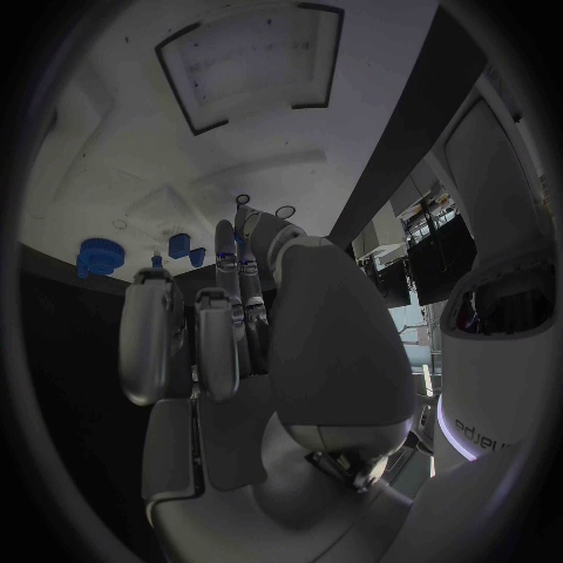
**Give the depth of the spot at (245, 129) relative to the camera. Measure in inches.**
3.2 in

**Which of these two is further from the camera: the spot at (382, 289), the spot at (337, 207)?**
The spot at (382, 289)

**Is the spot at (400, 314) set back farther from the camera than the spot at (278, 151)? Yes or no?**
Yes

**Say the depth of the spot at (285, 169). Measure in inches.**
4.4 in

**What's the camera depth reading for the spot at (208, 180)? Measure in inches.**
4.1 in

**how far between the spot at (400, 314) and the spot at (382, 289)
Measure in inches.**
83.5 in

